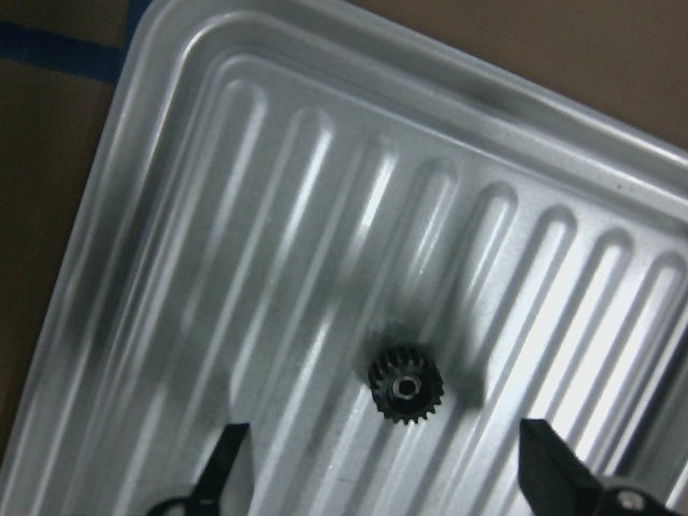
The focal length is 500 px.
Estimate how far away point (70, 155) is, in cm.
14.5
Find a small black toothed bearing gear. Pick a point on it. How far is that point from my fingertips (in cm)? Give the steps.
Where the fingertips would meet: pixel (382, 438), depth ≈ 16.0 cm
Small black toothed bearing gear: pixel (404, 378), depth ≈ 15.2 cm
Ahead = object depth - fingertip depth = 15.2 - 16.0 = -0.8 cm
Right of the fingertips ≈ 0.6 cm
Down from the fingertips ≈ -2.1 cm
Straight-line distance = √(ahead² + right² + down²) = √((-0.8)² + 0.6² + (-2.1)²) = 2.3 cm
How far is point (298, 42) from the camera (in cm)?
14.1
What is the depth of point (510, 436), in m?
0.17
